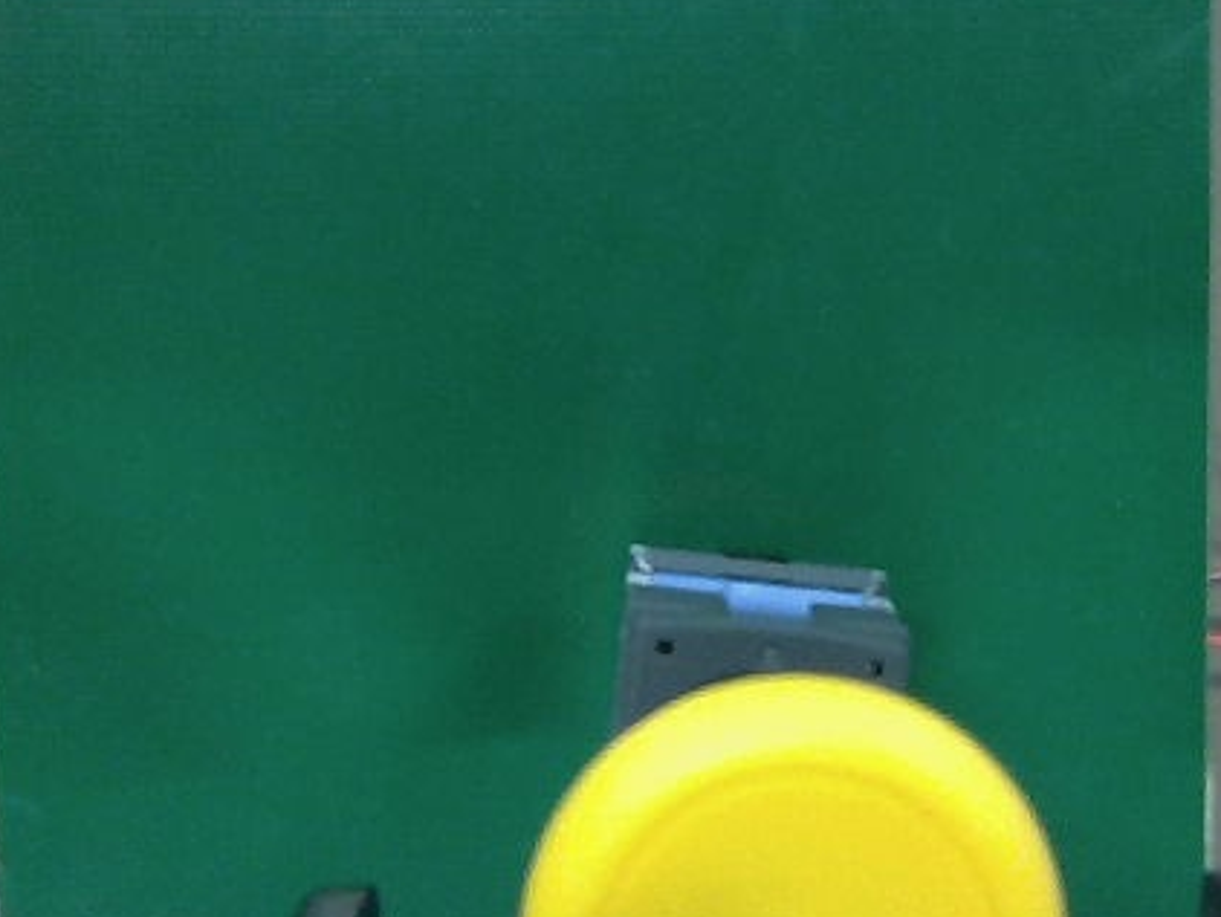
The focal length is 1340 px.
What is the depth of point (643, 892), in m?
0.133
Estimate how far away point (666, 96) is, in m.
0.158
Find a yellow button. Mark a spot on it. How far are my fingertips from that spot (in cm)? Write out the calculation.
Where the fingertips would meet: pixel (782, 913), depth ≈ 16.0 cm
Yellow button: pixel (797, 895), depth ≈ 13.3 cm
Ahead = object depth - fingertip depth = 13.3 - 16.0 = -2.7 cm
Right of the fingertips ≈ -0.1 cm
Down from the fingertips ≈ -1.2 cm
Straight-line distance = √(ahead² + right² + down²) = √((-2.7)² + (-0.1)² + (-1.2)²) = 3.0 cm
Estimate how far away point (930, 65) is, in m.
0.159
